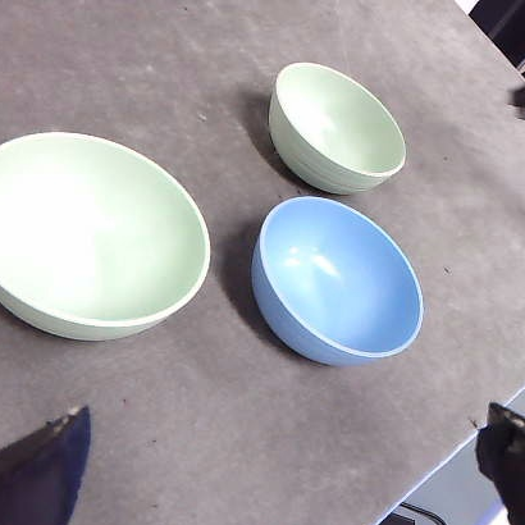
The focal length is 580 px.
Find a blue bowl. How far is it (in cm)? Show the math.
Position in the image: (338, 278)
Opposite edges: (252, 263), (423, 306)
Span in pixels = √((423 - 252)² + (306 - 263)²) = 176 px
Physical span ≈ 13.2 cm
Depth = focal length × physical span / span in pixels = 580 × 13.2 / 176 = 43.5 cm
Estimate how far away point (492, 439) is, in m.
0.108
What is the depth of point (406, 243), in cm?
56.9
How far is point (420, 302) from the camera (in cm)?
42.8
